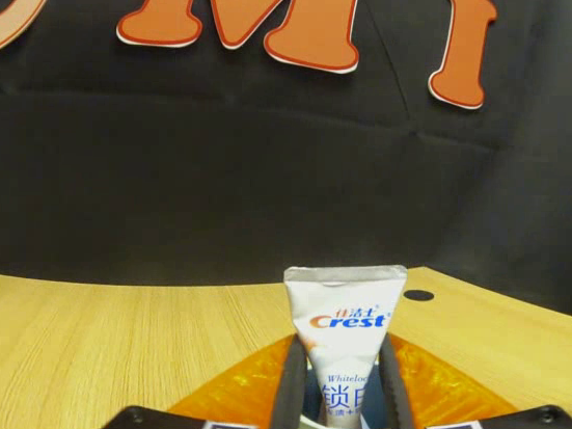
**In terms of distance from the camera, does the surface at (296,230) exceed the surface at (219,55)? Yes or no?**
Yes

**From where the camera sits, does the surface at (419,362) lie nearer than the surface at (342,246)? Yes or no?**
Yes

**How far does the surface at (226,401) lie from the point of view of this shot (centimetres)?**
About 9.2 centimeters

**Work out how far the surface at (103,97) is from the camera's viewpoint. Report lengths in centimetres.**
About 41.1 centimeters

**Camera-to-surface at (451,46) range (centimetres)?**
About 53.6 centimeters

**Let me check the distance from the surface at (226,401) to the surface at (451,46). Report lengths in centimetres.**
About 72.7 centimeters

